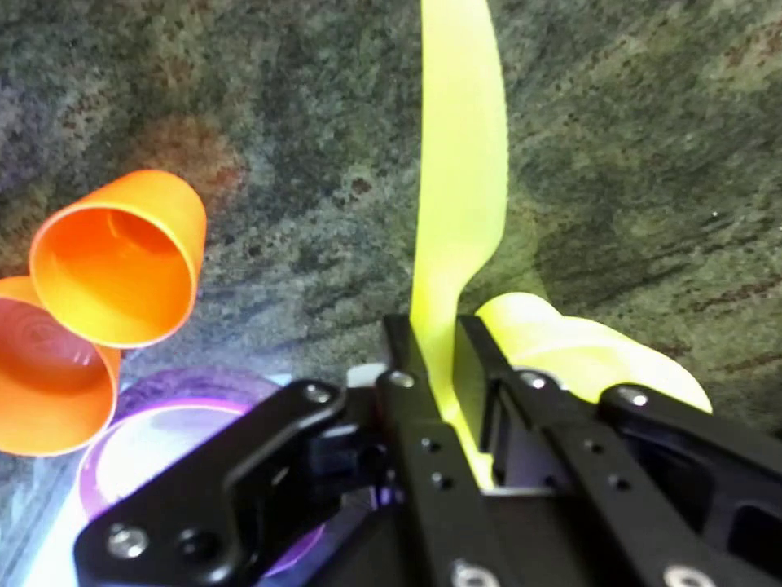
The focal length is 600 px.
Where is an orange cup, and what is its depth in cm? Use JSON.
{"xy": [119, 245], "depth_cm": 35.1}
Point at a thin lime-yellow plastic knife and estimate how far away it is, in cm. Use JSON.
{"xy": [463, 182], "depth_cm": 15.2}
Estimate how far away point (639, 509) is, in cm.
8.1
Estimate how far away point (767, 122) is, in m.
0.32
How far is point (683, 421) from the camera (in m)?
0.11
